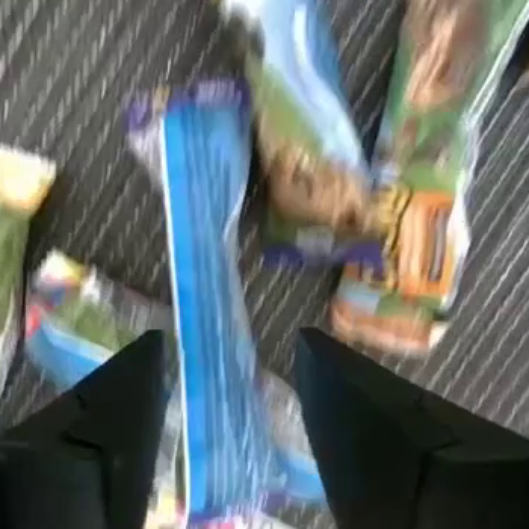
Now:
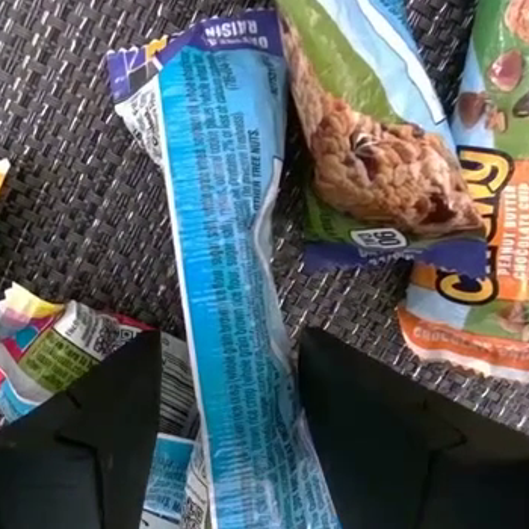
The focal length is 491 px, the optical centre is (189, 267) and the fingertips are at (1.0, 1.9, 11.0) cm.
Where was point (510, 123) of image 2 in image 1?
[409, 165]
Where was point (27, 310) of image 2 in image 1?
[61, 275]
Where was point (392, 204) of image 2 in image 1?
[323, 214]
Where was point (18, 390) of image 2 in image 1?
[47, 334]
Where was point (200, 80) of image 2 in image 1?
[192, 126]
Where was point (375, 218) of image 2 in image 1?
[312, 223]
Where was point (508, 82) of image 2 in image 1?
[409, 136]
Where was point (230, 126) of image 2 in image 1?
[211, 159]
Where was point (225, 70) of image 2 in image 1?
[211, 118]
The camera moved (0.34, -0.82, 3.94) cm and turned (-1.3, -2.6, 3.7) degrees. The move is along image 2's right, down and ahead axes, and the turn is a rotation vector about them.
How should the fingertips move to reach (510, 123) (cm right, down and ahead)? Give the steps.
Match in image 1: (409, 165)
Lens distortion: small
With the camera's turn undone = (409, 165) rotated by (1.3, 2.6, -3.7) degrees = (430, 136)
Parallax in x = 430 - 510 = -80 px
Pixels from centre = 430 - 189 = 241 px
Depth = (focal length * move right - pixels from centre * move ahead) / parallax = (491 * 0.34 - 241 * 3.94) / (-80) = (166.94 - 949.54) / (-80) = -782.6 / (-80) = 9.8 cm
Right of the camera = (x - centre x) * depth / focal length = (510 - 189) * 9.8 / 491 = 6.4 cm
Down from the camera = (y - centre y) * depth / focal length = (123 - 267) * 9.8 / 491 = -2.9 cm
From the fingertips = (right, down, depth) - fingertips = (6.4, -2.9, 9.8) - (1.0, 1.9, 11.0) = (5.4, -4.8, -1.2) cm
Between the fingers? no
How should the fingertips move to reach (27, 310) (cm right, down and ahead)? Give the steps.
Match in image 1: (61, 275)
Lens distortion: small
With the camera's turn undone = (61, 275) rotated by (1.3, 2.6, -3.7) degrees = (85, 271)
Parallax in x = 85 - 27 = 58 px
Pixels from centre = 85 - 189 = -104 px
Depth = (focal length * move right - pixels from centre * move ahead) / parallax = (491 * 0.34 - (-104) * 3.94) / 58 = (166.94 - (-409.76)) / 58 = 576.7 / 58 = 9.9 cm
Right of the camera = (x - centre x) * depth / focal length = (27 - 189) * 9.9 / 491 = -3.3 cm
Down from the camera = (y - centre y) * depth / focal length = (310 - 267) * 9.9 / 491 = 0.9 cm
From the fingertips = (right, down, depth) - fingertips = (-3.3, 0.9, 9.9) - (1.0, 1.9, 11.0) = (-4.3, -1.0, -1.1) cm
Between the fingers? maybe
